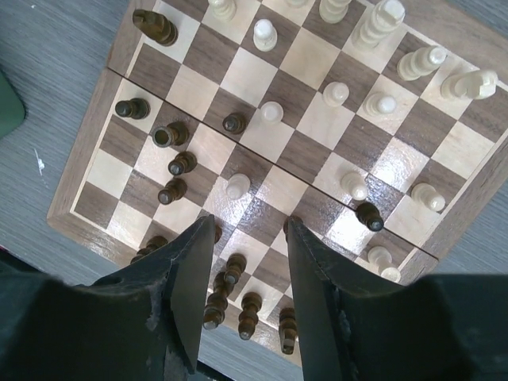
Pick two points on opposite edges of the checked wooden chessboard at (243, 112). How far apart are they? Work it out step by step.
Physical span ≈ 28.4 cm
Opposite edges: (115, 40), (461, 234)
Span in the image = √((461 − 115)² + (234 − 40)²) = 397 px
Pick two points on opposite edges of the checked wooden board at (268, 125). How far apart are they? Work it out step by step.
Physical span ≈ 28.4 cm
Opposite edges: (116, 40), (460, 234)
Span in the image = √((460 − 116)² + (234 − 40)²) = 395 px
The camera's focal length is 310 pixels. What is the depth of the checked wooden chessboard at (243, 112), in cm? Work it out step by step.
Distance from the camera = focal length × physical span / span in the image = 310 × 28.4 / 397 = 22.2 cm
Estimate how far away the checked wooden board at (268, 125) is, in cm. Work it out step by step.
Distance from the camera = focal length × physical span / span in the image = 310 × 28.4 / 395 = 22.3 cm
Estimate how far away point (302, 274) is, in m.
0.10
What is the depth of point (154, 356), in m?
0.07
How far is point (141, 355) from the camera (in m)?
0.06
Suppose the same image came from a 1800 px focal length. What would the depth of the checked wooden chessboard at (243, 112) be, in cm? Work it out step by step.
Distance from the camera = focal length × physical span / span in the image = 1800 × 28.4 / 397 = 128.8 cm
